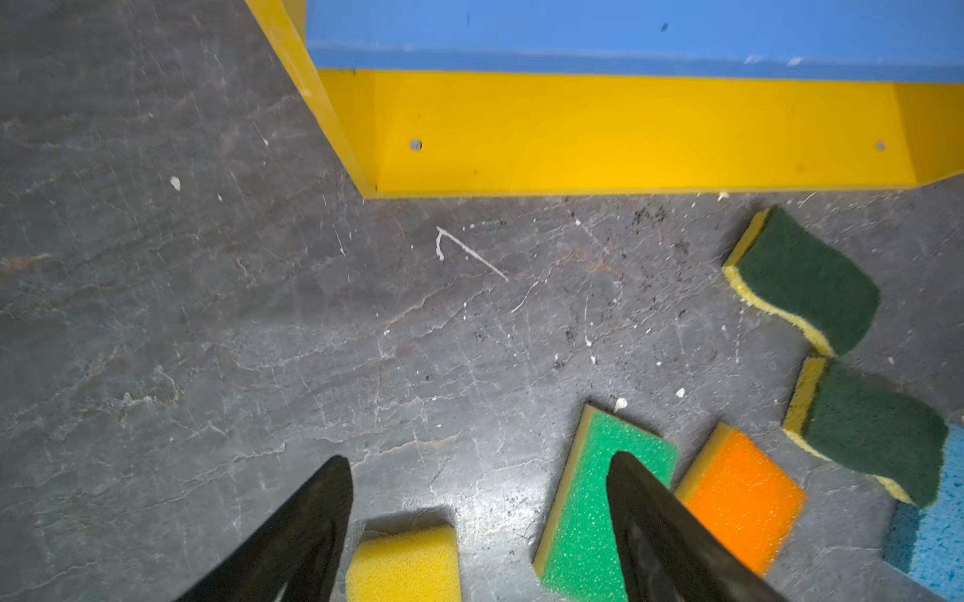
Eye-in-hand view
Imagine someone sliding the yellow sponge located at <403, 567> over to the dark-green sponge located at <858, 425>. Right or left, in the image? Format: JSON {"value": "right"}
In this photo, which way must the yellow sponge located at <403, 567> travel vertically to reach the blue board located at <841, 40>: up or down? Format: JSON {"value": "up"}
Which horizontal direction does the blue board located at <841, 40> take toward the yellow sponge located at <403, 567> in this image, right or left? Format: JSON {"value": "left"}
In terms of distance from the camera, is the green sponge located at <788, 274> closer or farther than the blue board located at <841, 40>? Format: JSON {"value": "farther"}
